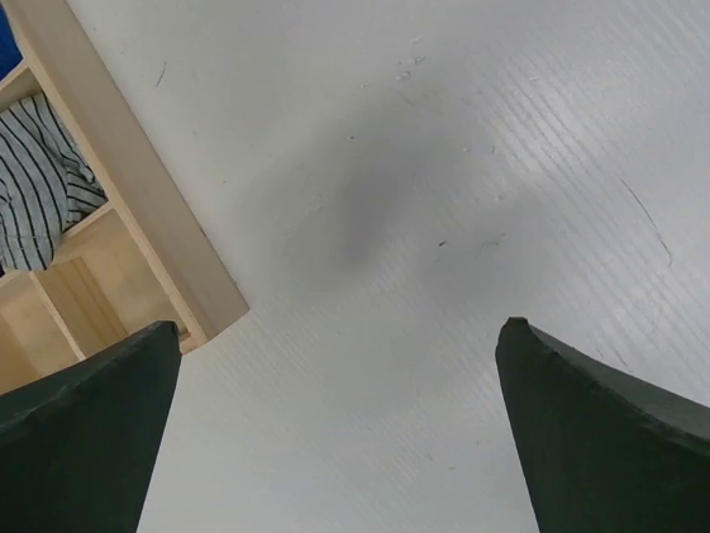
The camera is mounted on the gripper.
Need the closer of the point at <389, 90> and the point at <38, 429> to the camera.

Comparing the point at <389, 90> with the point at <38, 429>, the nearer to the camera is the point at <38, 429>.

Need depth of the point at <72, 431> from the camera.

The point at <72, 431> sits 0.089 meters from the camera.

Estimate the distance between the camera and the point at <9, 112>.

Seen from the camera, the point at <9, 112> lies at a depth of 0.258 meters.

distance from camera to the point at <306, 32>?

The point at <306, 32> appears at a camera distance of 0.273 meters.

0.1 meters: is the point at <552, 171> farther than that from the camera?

Yes.

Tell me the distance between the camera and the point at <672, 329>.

The distance between the camera and the point at <672, 329> comes out to 0.269 meters.

